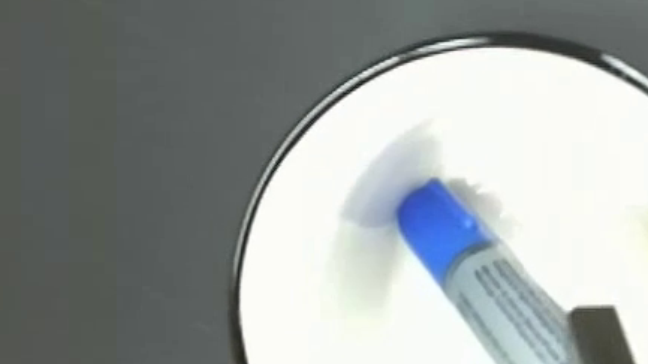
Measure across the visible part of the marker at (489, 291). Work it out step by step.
True size ≈ 1.6 cm
Edge pixels: (460, 313), (523, 267)
Apparent size = sqrt((523 - 460)^2 + (313 - 267)^2) = 78 px
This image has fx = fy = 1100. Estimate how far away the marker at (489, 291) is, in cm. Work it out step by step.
Distance = focal length * true size / apparent size = 1100 * 1.6 / 78 = 22.6 cm
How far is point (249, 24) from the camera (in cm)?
28.7
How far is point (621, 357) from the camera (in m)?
0.149
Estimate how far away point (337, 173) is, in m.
0.198
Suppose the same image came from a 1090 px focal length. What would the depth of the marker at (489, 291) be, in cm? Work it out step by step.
Distance = focal length * true size / apparent size = 1090 * 1.6 / 78 = 22.4 cm
